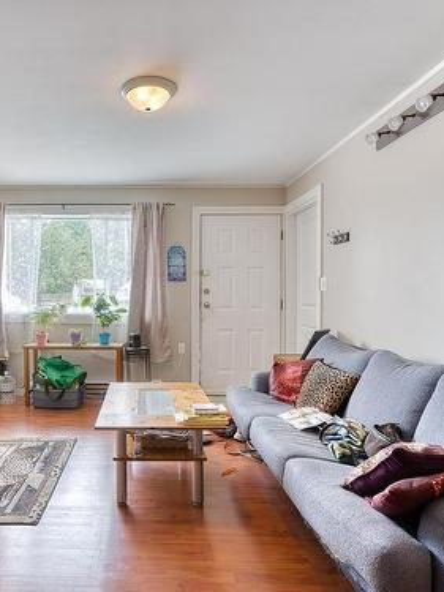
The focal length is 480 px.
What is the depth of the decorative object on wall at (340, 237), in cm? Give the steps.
Opposite edges: (328, 238), (350, 237)
Physical span: about 18.0 cm
Span in the image = sqrt((350 - 328)^2 + (238 - 237)^2) = 22 px
Distance from the camera = focal length * physical span / span in the image = 480 * 18.0 / 22 = 392.7 cm
